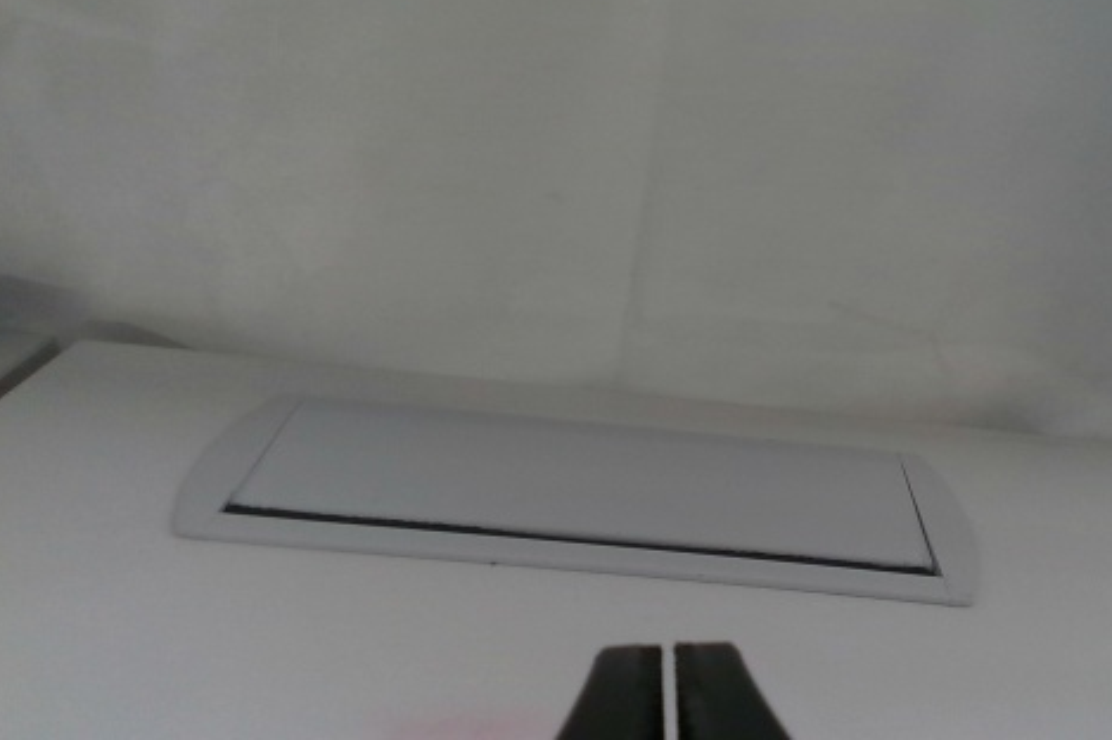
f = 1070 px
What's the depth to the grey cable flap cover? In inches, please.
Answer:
Approximately 18.9 inches
